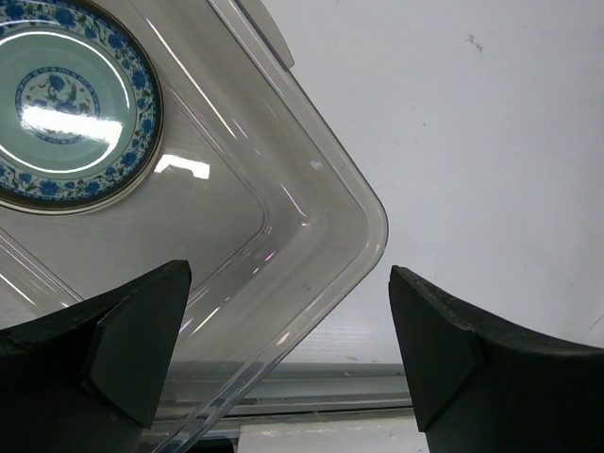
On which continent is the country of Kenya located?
Africa
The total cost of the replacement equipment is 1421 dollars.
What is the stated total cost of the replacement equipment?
The stated total cost is 1421 dollars.
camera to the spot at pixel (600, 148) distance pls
20.2 in.
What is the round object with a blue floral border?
A decorative plate
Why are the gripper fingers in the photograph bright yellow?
The gripper fingers are not yellow; they are black.
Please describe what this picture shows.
A round plate with a blue floral border rests inside a clear plastic bin on a white surface, with two black gripper fingers visible at the lower edge of the view.
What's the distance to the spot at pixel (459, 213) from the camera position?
17.5 in.
